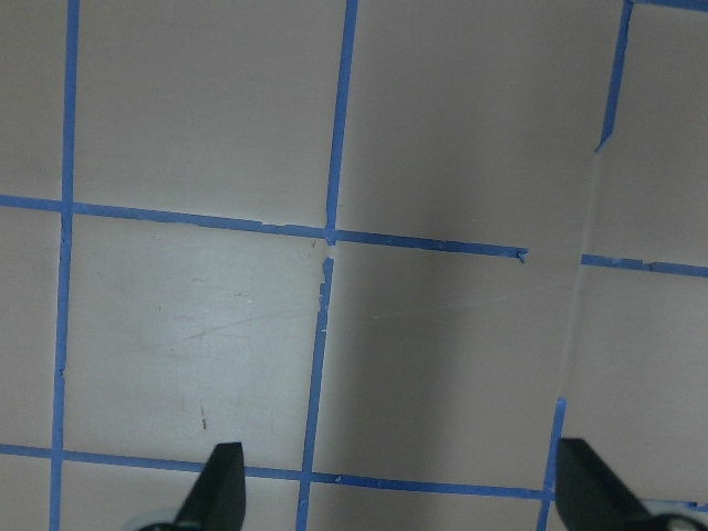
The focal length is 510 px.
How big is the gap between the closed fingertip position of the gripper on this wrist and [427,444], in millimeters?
363

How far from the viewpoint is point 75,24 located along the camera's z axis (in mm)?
441

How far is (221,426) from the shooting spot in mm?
492

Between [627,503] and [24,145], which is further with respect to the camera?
[24,145]

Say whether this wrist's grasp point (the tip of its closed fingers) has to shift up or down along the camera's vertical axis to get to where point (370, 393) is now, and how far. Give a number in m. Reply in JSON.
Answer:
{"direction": "down", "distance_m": 0.063}

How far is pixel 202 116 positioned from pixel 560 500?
1.369 ft

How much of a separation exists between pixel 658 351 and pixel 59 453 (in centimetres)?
58.5

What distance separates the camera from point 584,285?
0.48 metres

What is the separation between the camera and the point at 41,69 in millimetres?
445

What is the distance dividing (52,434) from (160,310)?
0.16 meters

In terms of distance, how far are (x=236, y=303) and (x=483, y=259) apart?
23.4 centimetres

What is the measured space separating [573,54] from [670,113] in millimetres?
105

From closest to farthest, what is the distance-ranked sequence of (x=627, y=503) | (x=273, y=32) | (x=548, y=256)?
(x=627, y=503) → (x=273, y=32) → (x=548, y=256)

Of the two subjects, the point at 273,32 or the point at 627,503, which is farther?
the point at 273,32

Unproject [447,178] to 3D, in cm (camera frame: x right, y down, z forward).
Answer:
(8.2, -8.1, 46.7)

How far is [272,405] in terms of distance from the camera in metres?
0.49

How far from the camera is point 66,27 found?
0.44 metres

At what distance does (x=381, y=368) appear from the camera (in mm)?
489

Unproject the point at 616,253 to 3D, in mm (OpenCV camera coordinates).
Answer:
(243, -13, 480)

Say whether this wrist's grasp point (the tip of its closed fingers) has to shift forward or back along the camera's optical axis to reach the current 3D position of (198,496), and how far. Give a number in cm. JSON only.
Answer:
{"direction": "back", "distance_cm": 4.4}

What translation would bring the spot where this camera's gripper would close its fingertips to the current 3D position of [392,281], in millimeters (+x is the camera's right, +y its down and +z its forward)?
(20, -44, 318)

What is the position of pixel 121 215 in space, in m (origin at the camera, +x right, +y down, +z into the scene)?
(-0.213, -0.047, 0.464)

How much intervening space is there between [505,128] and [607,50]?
114mm

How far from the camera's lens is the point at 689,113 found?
465mm

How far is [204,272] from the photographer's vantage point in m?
0.47

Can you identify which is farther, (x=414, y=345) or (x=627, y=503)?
(x=414, y=345)

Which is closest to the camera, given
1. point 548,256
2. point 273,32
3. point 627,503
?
point 627,503
